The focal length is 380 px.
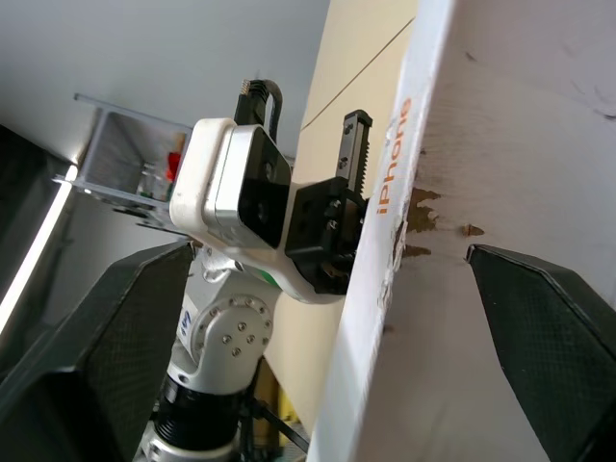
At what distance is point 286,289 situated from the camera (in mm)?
186

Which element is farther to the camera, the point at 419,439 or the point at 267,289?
the point at 267,289

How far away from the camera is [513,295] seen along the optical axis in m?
0.081

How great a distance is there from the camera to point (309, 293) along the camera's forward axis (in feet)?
0.613

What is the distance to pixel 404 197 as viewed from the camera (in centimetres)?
10.7

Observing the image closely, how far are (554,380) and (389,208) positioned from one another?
62 millimetres

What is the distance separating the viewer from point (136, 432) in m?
0.068

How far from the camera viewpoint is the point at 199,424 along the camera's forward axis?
24.3 centimetres

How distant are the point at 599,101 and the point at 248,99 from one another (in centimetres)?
13.5

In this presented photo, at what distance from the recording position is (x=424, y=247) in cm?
10.4

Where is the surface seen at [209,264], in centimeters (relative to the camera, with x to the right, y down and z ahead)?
(-5.9, 2.2, 23.9)

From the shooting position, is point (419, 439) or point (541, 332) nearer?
point (541, 332)

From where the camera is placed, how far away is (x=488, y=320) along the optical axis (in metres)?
0.090

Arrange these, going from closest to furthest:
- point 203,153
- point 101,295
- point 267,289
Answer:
point 101,295 < point 203,153 < point 267,289

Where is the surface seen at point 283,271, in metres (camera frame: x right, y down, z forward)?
(-0.009, 0.019, 0.173)

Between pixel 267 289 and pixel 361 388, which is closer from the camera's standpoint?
pixel 361 388

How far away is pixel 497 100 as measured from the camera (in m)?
0.114

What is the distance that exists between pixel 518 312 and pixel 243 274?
17.7 centimetres

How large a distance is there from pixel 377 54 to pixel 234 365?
1.205 ft

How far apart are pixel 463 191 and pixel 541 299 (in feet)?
0.150

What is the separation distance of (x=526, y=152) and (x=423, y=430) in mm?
87

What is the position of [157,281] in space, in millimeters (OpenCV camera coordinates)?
(-29, 10, 76)

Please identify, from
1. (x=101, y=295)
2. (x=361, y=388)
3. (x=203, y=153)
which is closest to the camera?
(x=101, y=295)
